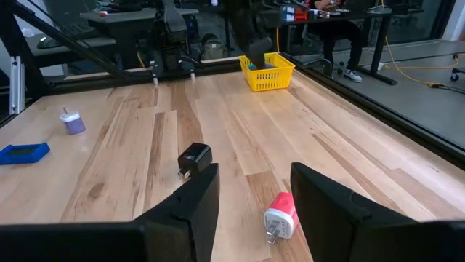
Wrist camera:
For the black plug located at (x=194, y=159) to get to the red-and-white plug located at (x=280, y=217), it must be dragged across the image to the right.
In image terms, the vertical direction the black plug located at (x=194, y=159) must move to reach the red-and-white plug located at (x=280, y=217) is down.
